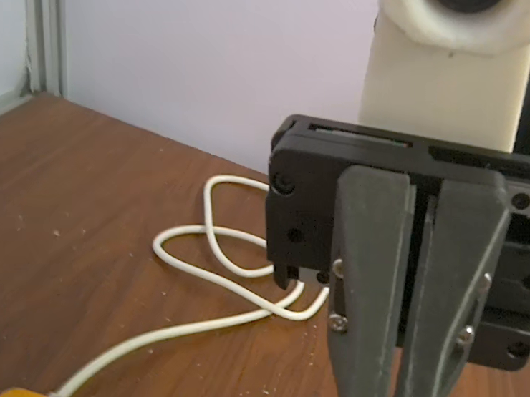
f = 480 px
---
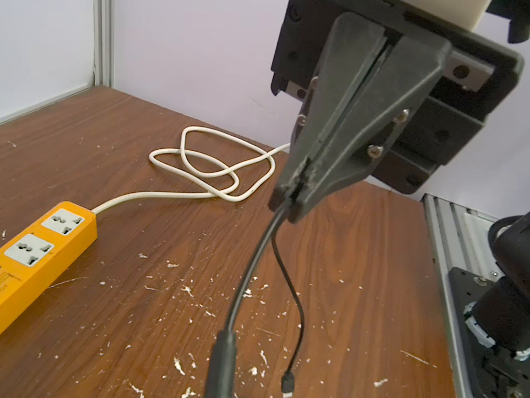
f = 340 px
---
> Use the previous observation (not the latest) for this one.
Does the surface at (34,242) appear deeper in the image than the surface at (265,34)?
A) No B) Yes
A) No
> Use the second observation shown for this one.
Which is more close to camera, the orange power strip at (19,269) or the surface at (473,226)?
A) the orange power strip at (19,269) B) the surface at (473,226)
A) the orange power strip at (19,269)
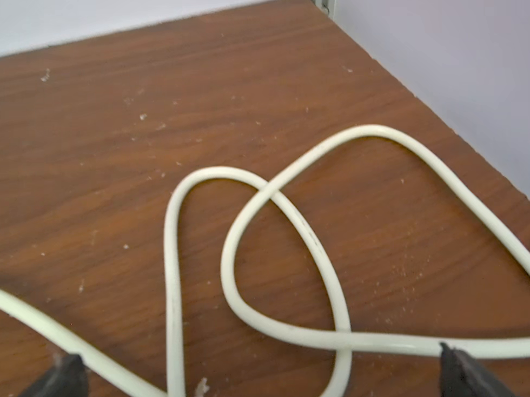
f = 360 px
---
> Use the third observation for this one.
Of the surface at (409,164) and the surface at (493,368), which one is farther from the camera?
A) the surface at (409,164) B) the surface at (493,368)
A) the surface at (409,164)
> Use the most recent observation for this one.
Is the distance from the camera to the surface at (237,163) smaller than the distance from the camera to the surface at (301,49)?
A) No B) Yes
B) Yes
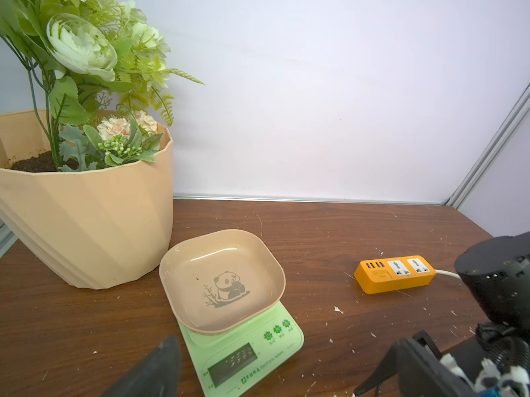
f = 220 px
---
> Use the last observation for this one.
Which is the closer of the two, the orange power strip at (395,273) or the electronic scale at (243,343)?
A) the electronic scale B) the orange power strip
A) the electronic scale
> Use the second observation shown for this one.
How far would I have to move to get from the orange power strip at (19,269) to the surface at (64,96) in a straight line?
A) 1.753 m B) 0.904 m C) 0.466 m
C) 0.466 m
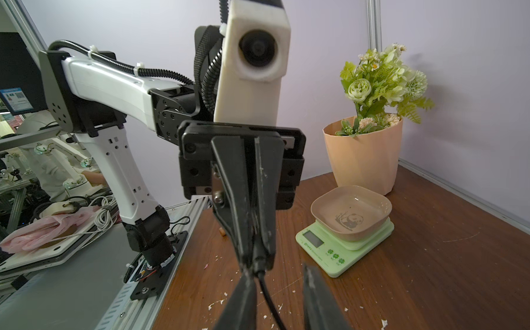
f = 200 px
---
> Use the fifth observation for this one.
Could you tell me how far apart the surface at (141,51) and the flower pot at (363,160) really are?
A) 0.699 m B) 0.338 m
A) 0.699 m
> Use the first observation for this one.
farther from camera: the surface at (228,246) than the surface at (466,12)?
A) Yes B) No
A) Yes
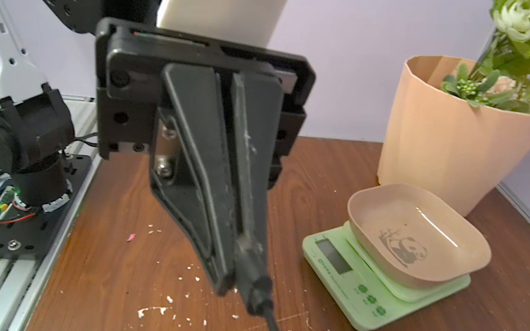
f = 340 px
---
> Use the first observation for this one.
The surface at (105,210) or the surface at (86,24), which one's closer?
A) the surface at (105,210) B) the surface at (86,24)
A) the surface at (105,210)
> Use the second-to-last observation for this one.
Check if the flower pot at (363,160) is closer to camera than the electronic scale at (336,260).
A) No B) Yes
A) No
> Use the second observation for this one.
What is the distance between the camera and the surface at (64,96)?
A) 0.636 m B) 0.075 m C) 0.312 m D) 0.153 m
A) 0.636 m
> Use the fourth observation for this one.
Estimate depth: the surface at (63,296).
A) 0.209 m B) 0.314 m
B) 0.314 m
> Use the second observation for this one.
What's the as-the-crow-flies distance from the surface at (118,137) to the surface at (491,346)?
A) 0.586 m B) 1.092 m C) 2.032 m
A) 0.586 m
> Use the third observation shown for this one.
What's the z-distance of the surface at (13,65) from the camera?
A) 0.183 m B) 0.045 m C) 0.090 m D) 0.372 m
D) 0.372 m
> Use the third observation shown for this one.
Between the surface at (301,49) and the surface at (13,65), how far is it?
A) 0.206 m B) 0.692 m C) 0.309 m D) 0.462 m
C) 0.309 m
